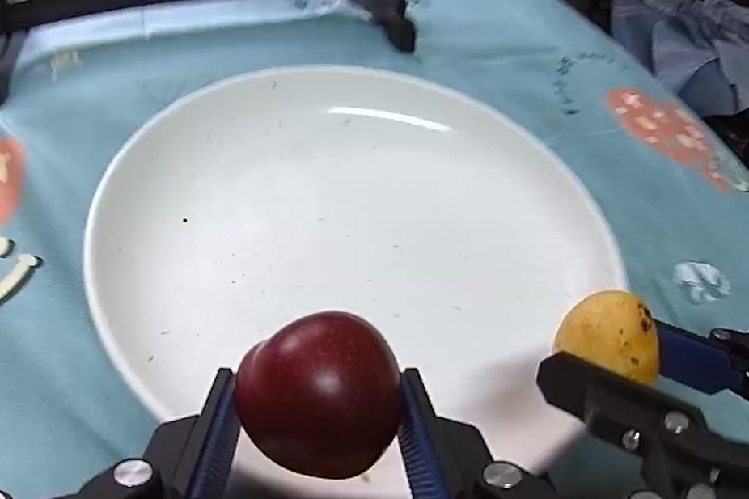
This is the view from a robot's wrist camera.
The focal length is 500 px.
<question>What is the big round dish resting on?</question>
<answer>A blue patterned cloth</answer>
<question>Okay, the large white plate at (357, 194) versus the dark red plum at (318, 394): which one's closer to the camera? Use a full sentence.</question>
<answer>Between the dark red plum at (318, 394) and the large white plate at (357, 194), the nearer to the camera turns out to be the dark red plum.</answer>
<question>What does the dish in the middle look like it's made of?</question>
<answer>It looks like glossy ceramic, or possibly a smooth plastic.</answer>
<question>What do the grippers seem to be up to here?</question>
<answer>They seem to be holding pieces of fruit at the plate, perhaps to put them down or pick them up.</answer>
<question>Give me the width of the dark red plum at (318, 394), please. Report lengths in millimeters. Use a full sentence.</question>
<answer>Width-wise, the dark red plum at (318, 394) comes in at 37mm.</answer>
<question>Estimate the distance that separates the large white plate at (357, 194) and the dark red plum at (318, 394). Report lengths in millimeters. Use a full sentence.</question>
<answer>The 3D distance between the large white plate at (357, 194) and the dark red plum at (318, 394) comes to 183mm.</answer>
